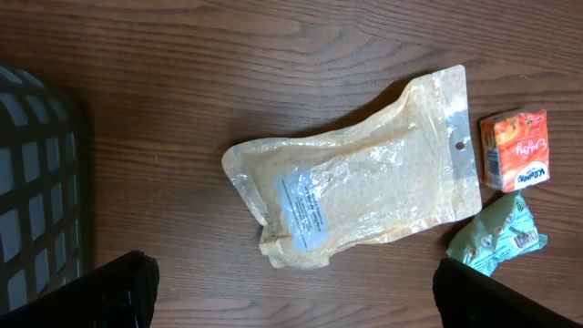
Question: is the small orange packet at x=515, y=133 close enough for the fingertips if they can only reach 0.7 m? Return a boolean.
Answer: true

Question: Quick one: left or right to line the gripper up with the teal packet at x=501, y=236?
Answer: right

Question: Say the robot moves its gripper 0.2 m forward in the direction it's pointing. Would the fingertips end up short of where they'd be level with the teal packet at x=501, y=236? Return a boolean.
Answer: false

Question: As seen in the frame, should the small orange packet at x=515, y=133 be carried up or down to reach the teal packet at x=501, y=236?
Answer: down

